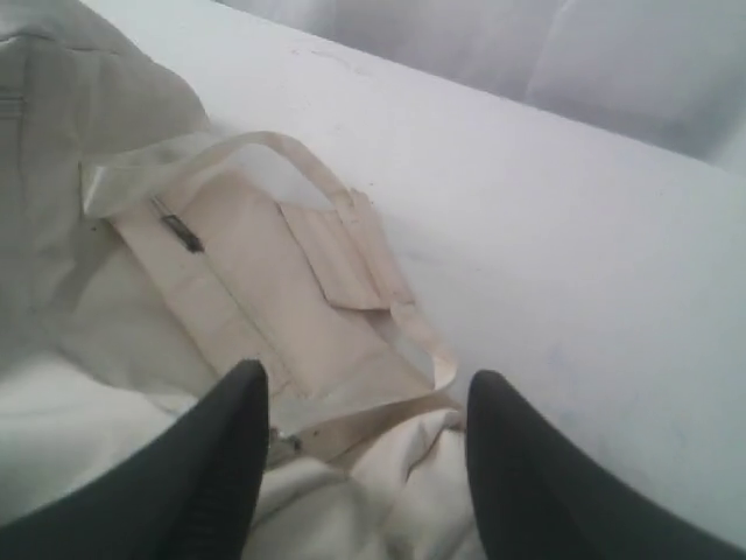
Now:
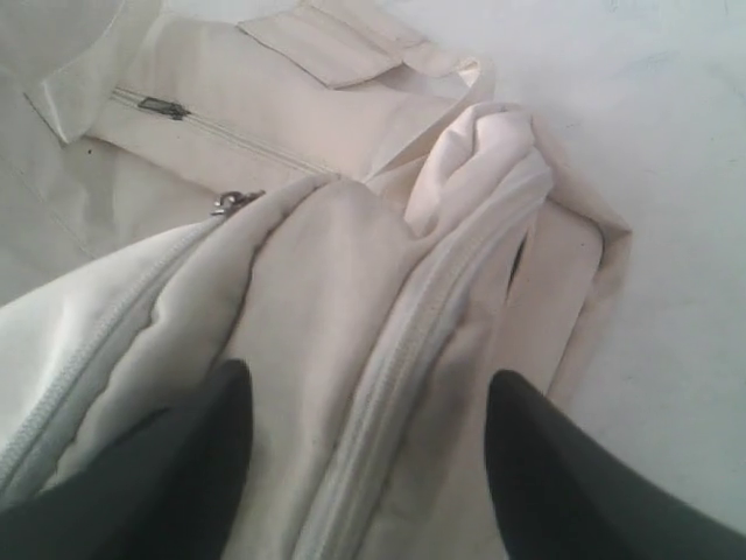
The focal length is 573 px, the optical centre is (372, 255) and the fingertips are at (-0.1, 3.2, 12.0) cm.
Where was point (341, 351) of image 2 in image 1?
out of view
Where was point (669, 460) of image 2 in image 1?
out of view
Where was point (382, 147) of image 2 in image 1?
[347, 385]
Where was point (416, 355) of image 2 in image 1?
out of view
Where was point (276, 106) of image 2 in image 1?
[278, 293]
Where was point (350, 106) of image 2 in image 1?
[336, 329]
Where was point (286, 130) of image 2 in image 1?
[276, 317]
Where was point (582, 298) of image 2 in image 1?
out of view
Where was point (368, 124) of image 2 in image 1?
[345, 354]
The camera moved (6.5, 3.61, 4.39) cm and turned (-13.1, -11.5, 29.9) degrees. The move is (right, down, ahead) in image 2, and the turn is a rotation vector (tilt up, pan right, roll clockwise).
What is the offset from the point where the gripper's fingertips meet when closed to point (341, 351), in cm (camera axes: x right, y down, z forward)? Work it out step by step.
Same point in image 1: out of view, so can't triangulate
Depth by eye ≈ 13.4 cm
Right of the camera = (x - centre x) × depth / focal length = (341 - 372) × 13.4 / 573 = -0.7 cm
Down from the camera = (y - centre y) × depth / focal length = (351 - 255) × 13.4 / 573 = 2.2 cm
From the fingertips = (right, down, depth) - fingertips = (-0.7, 2.2, 13.4) - (-0.1, 3.2, 12.0) = (-0.6, -1.0, 1.4) cm
Between the fingers? no
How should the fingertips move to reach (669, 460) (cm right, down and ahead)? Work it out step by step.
Same point in image 1: out of view, so can't triangulate
Depth by eye ≈ 25.3 cm
Right of the camera ≈ 13.0 cm
Down from the camera ≈ 8.9 cm
From the fingertips = (right, down, depth) - fingertips = (13.0, 8.9, 25.3) - (-0.1, 3.2, 12.0) = (13.1, 5.7, 13.3) cm
Between the fingers? no
